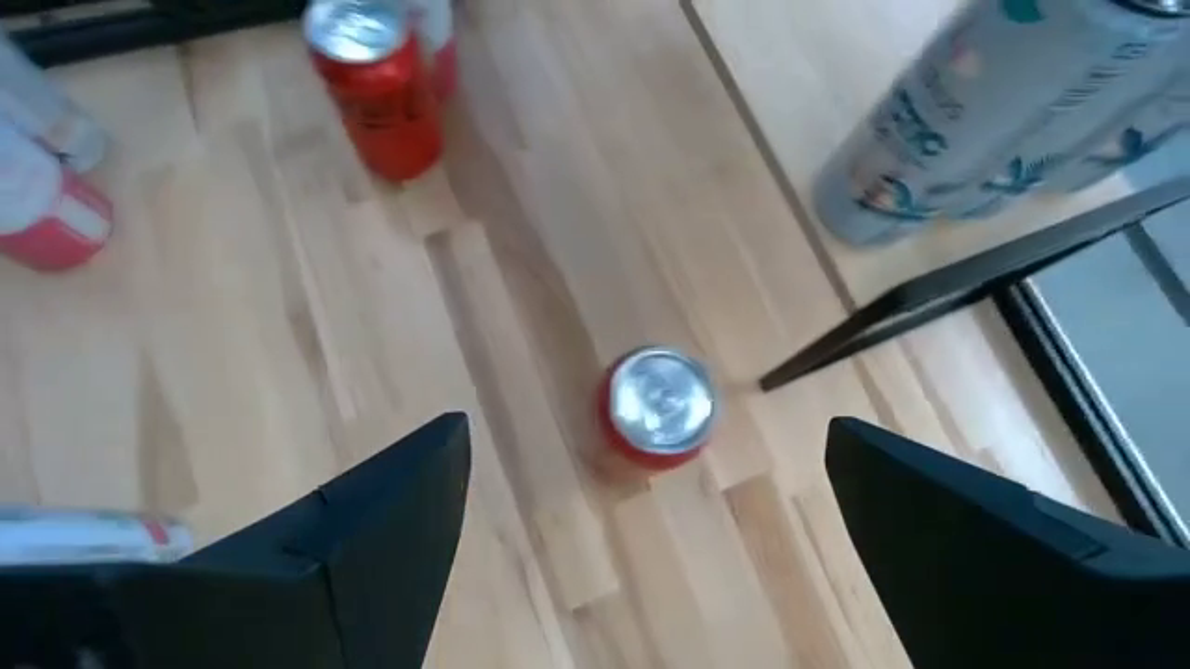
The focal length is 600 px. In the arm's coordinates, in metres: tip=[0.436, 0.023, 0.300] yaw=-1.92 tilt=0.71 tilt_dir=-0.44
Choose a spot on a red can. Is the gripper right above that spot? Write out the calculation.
Red can: pixel (659, 398)
Spot straight below the gripper: (586, 519)
Gap right in the picture ≈ 0.030 m
Gap up in the picture ≈ 0.052 m
Picture right, in the arm's axes = (cos(yaw), sin(yaw)) = (cos(-1.92), sin(-1.92)) = (-0.342, -0.940)
Picture up, in the arm's axes = (-sin(yaw), cos(yaw)) = (0.940, -0.342)
Move = gap right × picture right + gap up × picture up = 0.030 × (-0.342, -0.940) + 0.052 × (0.940, -0.342) = (0.039, -0.046) m
Goal = tip + move = (0.436, 0.023) + (0.039, -0.046) = (0.475, -0.023) m
Length of the move = √(0.039² + (-0.046)²) = 0.060 m
Lined up (within 0.02 m)? 0.060 ≥ 0.02, so no
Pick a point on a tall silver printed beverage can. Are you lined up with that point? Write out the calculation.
Tall silver printed beverage can: pixel (1027, 56)
Spot straight below the gripper: (586, 519)
Gap right in the picture ≈ 0.125 m
Gap up in the picture ≈ 0.127 m
Picture right, in the arm's axes = (cos(yaw), sin(yaw)) = (cos(-1.92), sin(-1.92)) = (-0.342, -0.940)
Picture up, in the arm's axes = (-sin(yaw), cos(yaw)) = (0.940, -0.342)
Move = gap right × picture right + gap up × picture up = 0.125 × (-0.342, -0.940) + 0.127 × (0.940, -0.342) = (0.077, -0.161) m
Goal = tip + move = (0.436, 0.023) + (0.077, -0.161) = (0.513, -0.138) m
Length of the move = √(0.077² + (-0.161)²) = 0.178 m
Lined up (within 0.02 m)? 0.178 ≥ 0.02, so no
